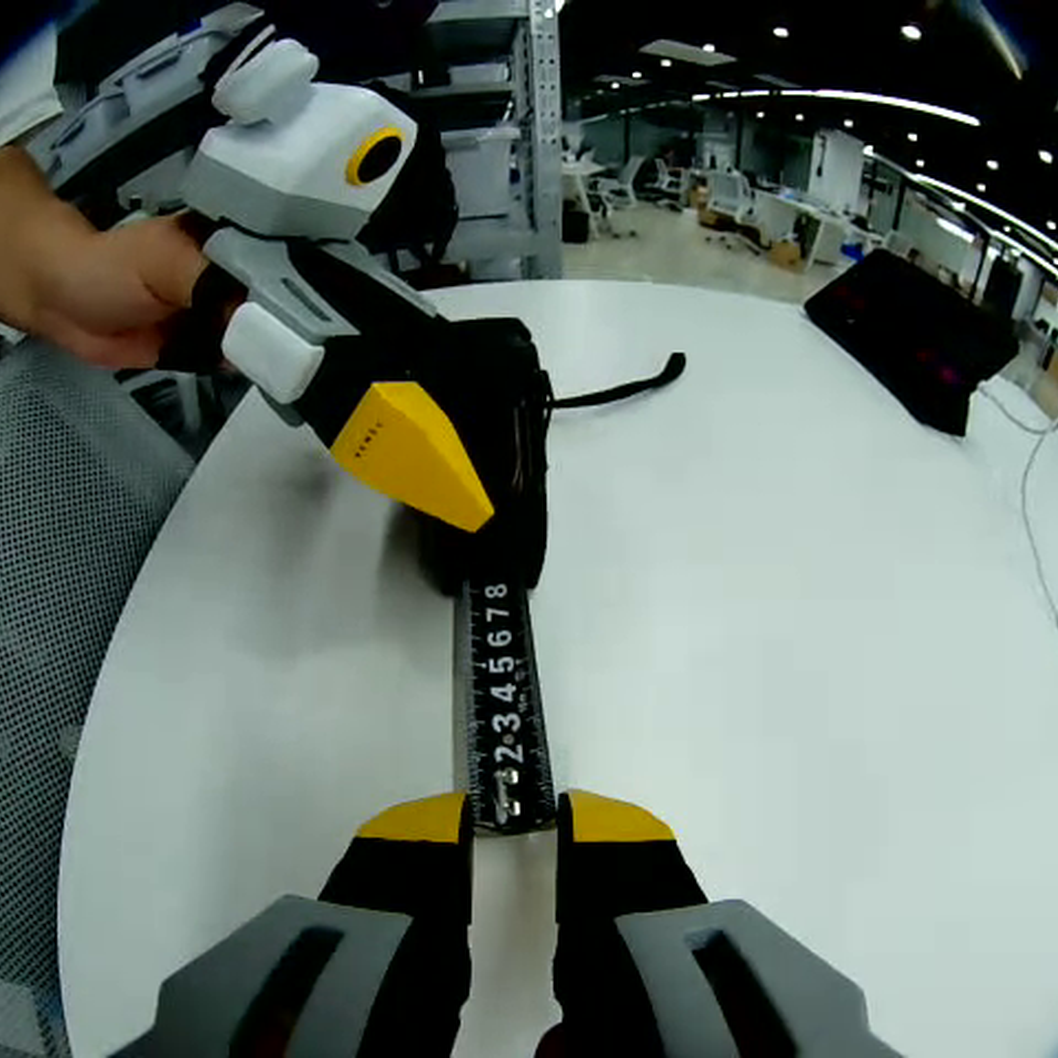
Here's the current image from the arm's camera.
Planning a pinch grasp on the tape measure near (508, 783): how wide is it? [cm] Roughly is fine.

I'd say 2 cm.

